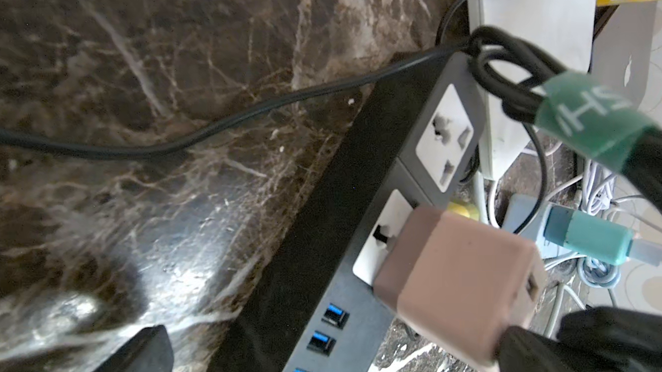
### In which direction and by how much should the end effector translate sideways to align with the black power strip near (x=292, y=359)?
left by 0.012 m

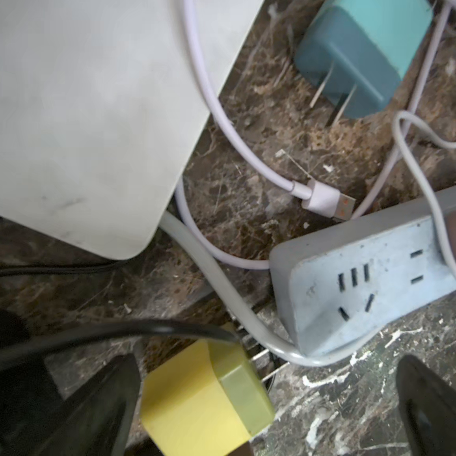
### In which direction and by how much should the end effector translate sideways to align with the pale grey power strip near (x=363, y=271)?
right by 0.042 m

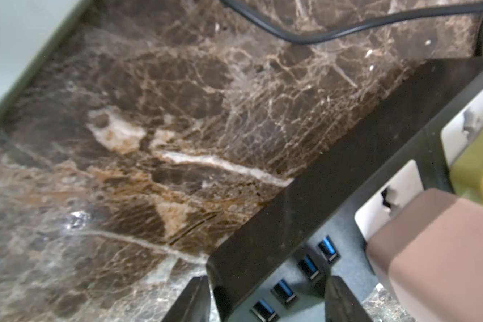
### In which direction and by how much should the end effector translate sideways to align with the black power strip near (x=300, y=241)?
right by 0.013 m

